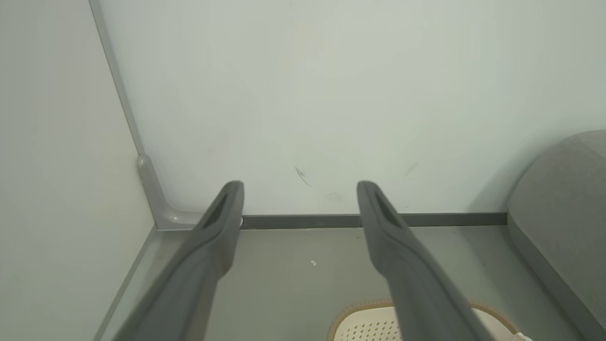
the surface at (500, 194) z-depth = 71 cm
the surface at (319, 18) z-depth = 46 cm
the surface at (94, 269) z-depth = 47 cm
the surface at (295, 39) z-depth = 49 cm
